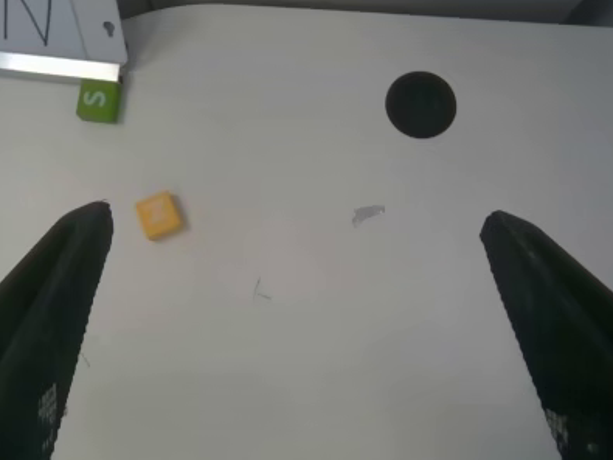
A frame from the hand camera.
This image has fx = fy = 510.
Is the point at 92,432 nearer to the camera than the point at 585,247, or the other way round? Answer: The point at 92,432.
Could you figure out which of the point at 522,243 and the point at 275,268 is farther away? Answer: The point at 275,268.
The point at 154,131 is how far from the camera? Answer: 413 mm.
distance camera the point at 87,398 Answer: 372 mm.
